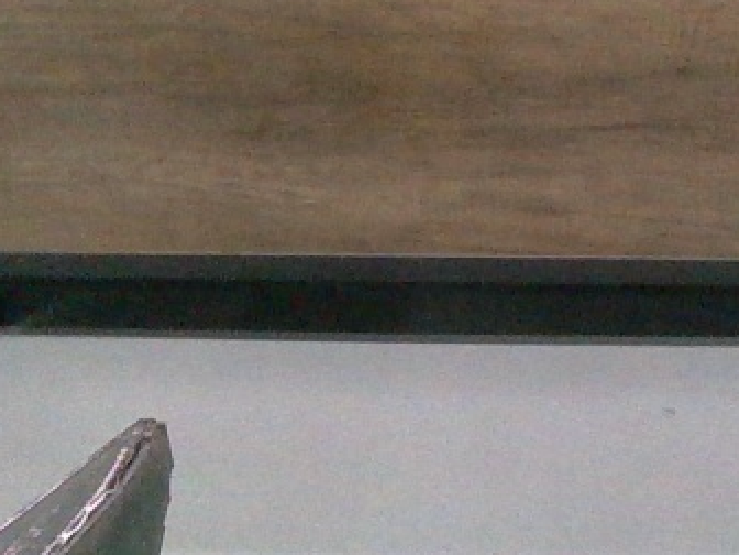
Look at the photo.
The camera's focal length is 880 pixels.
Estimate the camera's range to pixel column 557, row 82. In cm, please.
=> 76.7
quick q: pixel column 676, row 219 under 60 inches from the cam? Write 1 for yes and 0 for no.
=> 1
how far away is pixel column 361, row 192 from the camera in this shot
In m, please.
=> 0.849
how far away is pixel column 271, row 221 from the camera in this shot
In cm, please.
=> 87.9
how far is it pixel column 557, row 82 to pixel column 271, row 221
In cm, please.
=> 30.9
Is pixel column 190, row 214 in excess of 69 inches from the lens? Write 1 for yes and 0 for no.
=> 0
